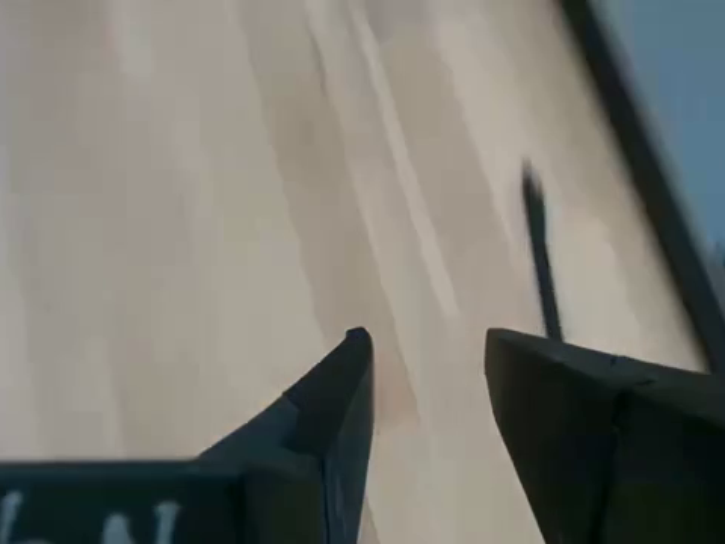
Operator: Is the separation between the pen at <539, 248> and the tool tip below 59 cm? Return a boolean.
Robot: True
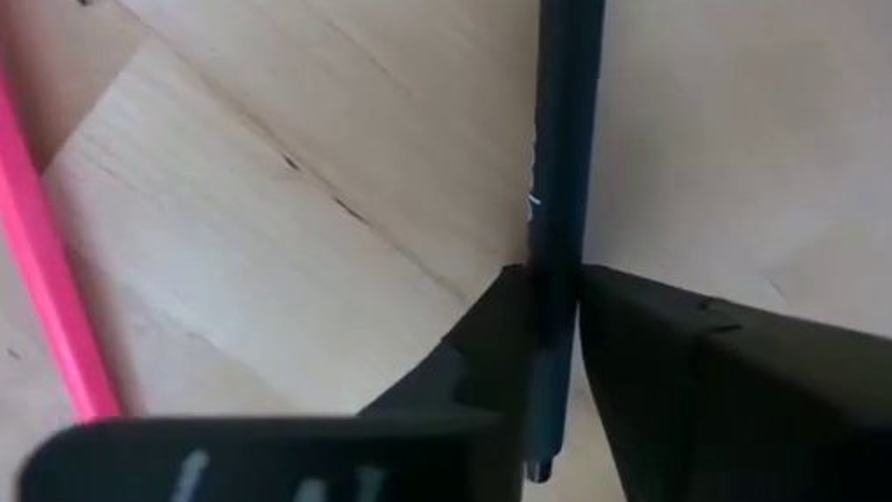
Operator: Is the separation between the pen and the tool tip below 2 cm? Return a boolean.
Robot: False
